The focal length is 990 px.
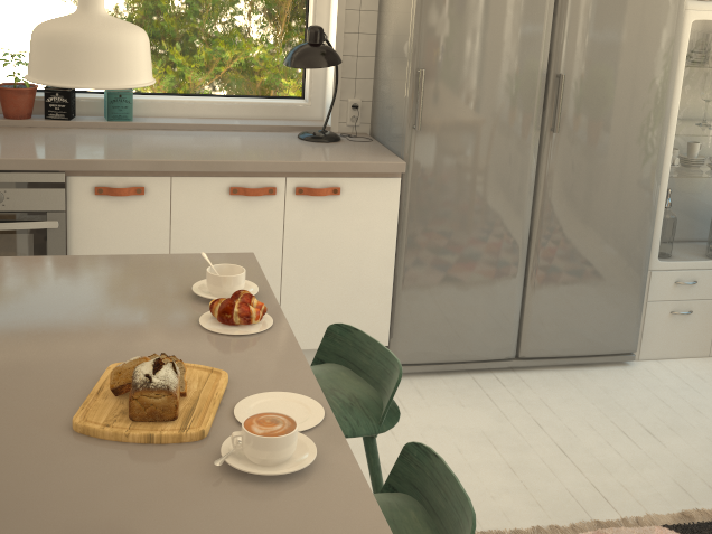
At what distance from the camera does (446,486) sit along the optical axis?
192cm

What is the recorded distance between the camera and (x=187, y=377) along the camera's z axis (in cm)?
194

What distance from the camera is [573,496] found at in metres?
3.33

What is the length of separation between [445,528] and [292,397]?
375 millimetres

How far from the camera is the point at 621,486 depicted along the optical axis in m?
3.41

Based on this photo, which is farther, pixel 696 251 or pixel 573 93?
pixel 696 251

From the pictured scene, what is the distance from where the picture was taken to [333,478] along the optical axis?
1653mm

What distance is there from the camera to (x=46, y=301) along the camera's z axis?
233cm

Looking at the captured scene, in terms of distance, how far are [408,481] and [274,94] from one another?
2.61 meters

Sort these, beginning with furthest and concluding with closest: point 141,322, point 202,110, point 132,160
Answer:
1. point 202,110
2. point 132,160
3. point 141,322

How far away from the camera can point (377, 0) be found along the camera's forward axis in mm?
4119

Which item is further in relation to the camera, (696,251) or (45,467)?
(696,251)

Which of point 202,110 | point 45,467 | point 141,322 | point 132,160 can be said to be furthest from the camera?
point 202,110

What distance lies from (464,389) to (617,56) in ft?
4.84

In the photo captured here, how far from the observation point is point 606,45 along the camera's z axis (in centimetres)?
387

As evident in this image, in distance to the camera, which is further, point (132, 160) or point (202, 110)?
point (202, 110)

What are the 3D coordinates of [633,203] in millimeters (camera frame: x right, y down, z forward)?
(1163, -268, 4132)

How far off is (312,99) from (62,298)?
219cm

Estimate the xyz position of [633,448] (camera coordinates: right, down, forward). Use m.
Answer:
(1.02, 0.66, 3.68)

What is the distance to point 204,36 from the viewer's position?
416cm

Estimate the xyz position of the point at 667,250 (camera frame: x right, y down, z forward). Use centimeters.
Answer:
(137, -7, 432)

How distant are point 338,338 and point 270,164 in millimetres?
1173

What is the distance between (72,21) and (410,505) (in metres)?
1.11
